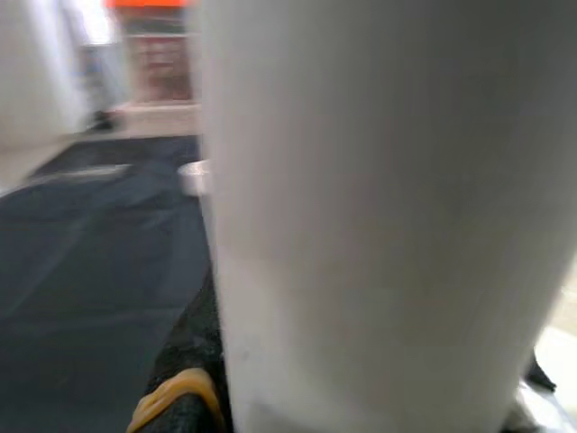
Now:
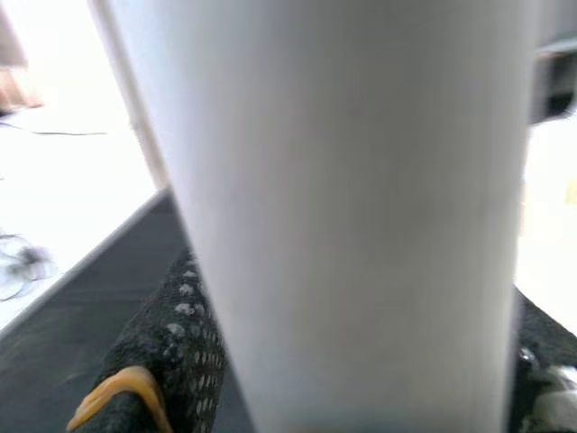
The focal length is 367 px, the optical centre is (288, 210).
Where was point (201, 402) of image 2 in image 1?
on the gripper
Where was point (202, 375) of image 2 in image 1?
on the gripper
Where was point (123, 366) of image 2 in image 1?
on the gripper
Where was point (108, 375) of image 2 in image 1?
on the gripper
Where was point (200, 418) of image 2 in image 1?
on the gripper
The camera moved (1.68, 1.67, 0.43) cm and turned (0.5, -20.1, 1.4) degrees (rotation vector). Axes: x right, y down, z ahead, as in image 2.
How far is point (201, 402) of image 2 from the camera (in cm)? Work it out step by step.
In image 1: it moves with the camera, so can't triangulate
Depth by eye: about 6.2 cm
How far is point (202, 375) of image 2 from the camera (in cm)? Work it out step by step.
In image 1: it moves with the camera, so can't triangulate
Depth by eye: about 6.2 cm
